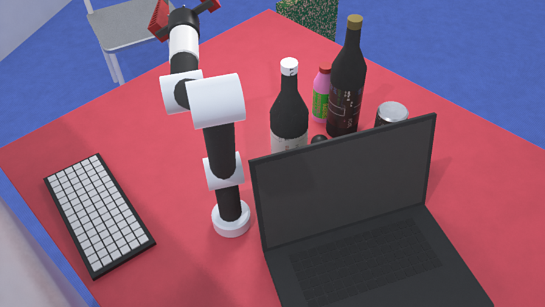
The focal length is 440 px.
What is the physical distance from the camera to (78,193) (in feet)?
3.07

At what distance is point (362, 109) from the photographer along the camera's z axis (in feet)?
3.67

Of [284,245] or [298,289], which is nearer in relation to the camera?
[298,289]

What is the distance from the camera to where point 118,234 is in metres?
0.86

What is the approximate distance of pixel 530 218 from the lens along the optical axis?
0.88 metres

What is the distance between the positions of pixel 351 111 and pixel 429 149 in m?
0.22

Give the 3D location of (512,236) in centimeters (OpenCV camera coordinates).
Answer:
(47.2, 16.2, 85.8)

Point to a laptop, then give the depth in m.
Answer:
[359, 223], 0.871 m

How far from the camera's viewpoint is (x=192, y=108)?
1.679 ft

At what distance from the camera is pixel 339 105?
3.181 ft

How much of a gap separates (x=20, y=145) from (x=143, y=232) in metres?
0.44

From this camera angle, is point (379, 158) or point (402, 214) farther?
point (402, 214)

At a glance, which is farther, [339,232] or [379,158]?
[339,232]

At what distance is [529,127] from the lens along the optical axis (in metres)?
2.32

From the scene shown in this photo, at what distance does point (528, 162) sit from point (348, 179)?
1.565ft

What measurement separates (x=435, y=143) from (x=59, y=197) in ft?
2.79

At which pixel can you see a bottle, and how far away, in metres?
(288, 112), 0.806 metres

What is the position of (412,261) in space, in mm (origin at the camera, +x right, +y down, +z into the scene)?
(261, 201, 812)

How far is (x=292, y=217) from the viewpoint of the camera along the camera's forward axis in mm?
807
